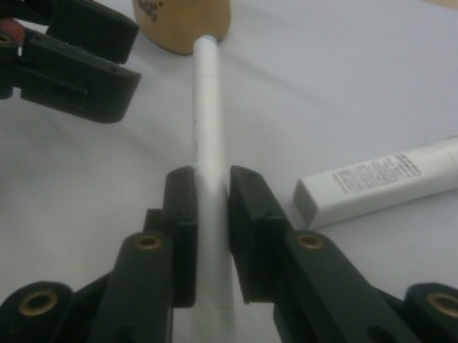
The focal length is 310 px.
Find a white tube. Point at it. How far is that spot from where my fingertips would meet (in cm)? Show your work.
Where the fingertips would meet: pixel (208, 189), depth: about 11.2 cm
White tube: pixel (345, 192), depth: about 13.9 cm
Ahead = object depth - fingertip depth = 13.9 - 11.2 = 2.7 cm
Right of the fingertips: about 6.3 cm
Down from the fingertips: about 0.3 cm
Distance = sqrt(ahead^2 + right^2 + down^2) = sqrt(2.7^2 + 6.3^2 + 0.3^2) = 6.9 cm
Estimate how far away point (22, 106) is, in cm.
21.9
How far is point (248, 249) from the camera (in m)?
0.071
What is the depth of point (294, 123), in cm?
19.7
